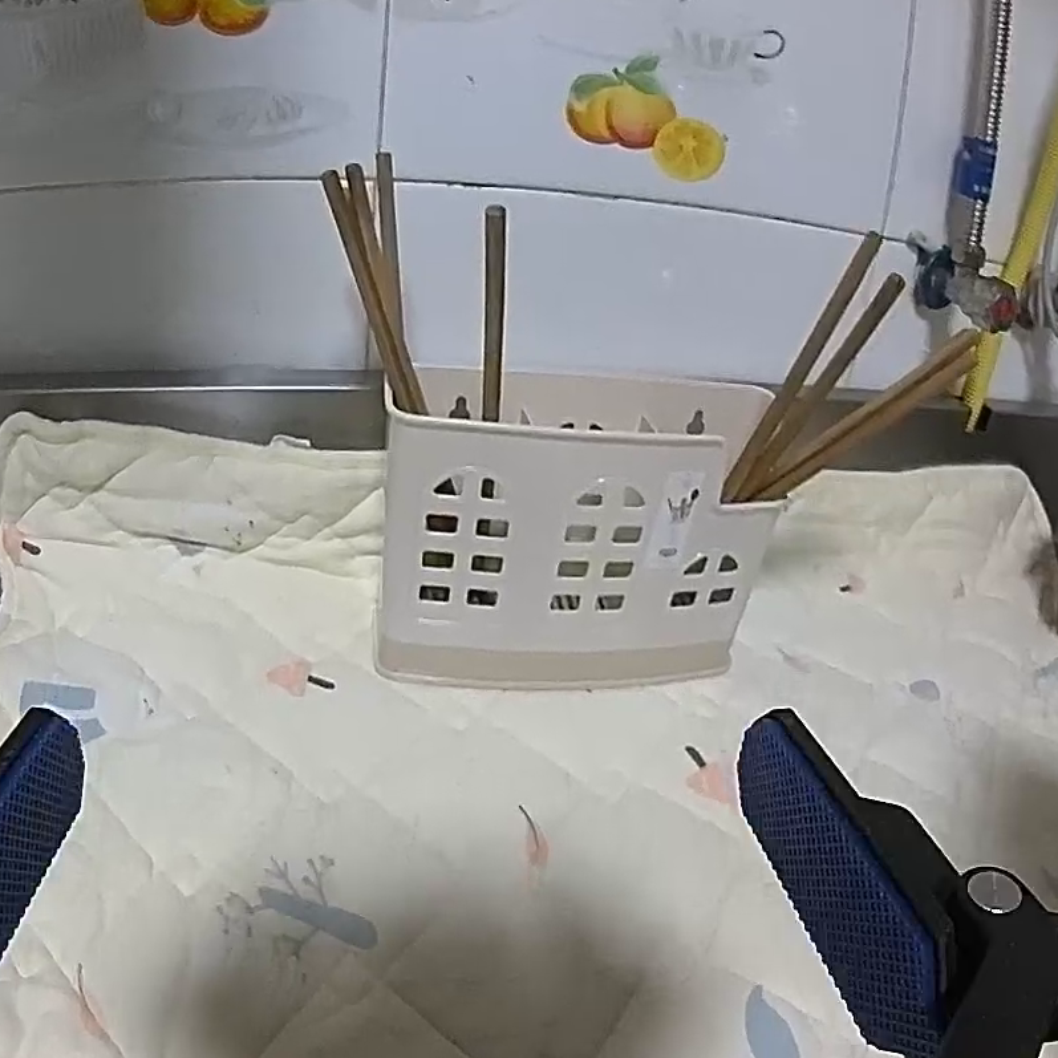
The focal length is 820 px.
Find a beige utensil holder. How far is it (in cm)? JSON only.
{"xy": [560, 547], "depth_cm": 35.9}
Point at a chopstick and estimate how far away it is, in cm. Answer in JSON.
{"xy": [944, 368], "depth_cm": 29.7}
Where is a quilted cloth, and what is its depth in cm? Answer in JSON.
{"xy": [390, 1014], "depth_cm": 23.9}
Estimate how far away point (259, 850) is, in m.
0.298
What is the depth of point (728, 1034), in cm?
22.8
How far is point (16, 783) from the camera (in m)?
0.089
